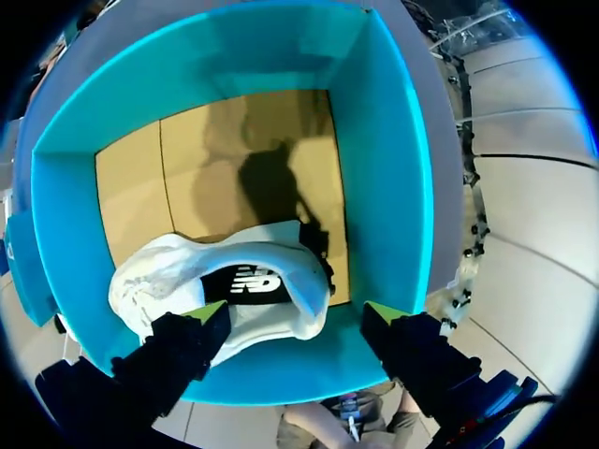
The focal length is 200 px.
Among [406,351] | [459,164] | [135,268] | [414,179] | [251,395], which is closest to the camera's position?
[406,351]

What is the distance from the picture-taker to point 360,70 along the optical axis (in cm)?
11.3

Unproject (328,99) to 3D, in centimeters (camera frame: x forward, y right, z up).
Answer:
(19.8, 3.6, 15.5)

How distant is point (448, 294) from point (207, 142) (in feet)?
6.547

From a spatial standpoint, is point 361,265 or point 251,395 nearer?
point 251,395

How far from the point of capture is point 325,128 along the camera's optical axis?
207mm

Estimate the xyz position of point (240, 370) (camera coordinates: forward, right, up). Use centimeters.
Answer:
(15.3, -5.7, -14.0)

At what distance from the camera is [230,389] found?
4.99 inches

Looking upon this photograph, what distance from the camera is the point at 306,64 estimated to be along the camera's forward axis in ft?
0.456

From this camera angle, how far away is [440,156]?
233 mm

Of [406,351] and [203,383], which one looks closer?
[406,351]

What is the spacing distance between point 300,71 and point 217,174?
0.144 m

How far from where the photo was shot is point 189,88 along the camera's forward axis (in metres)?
0.139

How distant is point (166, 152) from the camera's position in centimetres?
19.0

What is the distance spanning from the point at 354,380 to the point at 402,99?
0.212m

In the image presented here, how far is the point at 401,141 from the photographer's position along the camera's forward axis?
9.9 cm

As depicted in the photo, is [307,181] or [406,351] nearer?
[406,351]

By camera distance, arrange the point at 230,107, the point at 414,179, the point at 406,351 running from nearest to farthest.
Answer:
the point at 406,351 → the point at 414,179 → the point at 230,107

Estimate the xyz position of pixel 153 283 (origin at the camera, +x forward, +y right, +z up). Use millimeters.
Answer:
(127, -119, -45)

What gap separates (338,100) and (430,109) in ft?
0.571

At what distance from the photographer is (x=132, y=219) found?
200mm

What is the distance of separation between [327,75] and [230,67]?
10.0cm

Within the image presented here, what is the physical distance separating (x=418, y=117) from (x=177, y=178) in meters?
0.242
